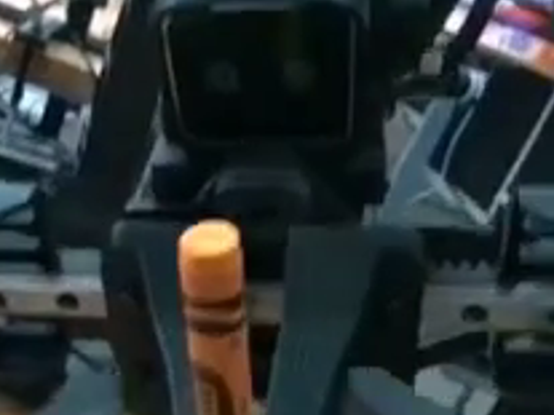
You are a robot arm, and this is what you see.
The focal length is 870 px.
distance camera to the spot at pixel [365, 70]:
8.3 inches
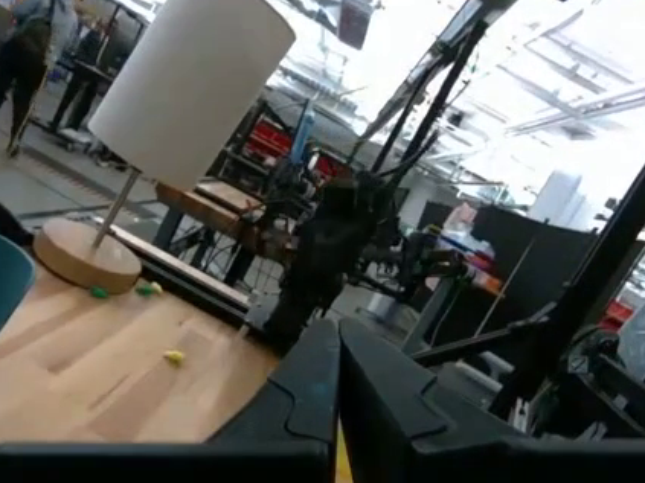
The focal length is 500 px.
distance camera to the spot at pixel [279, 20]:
23.1 inches
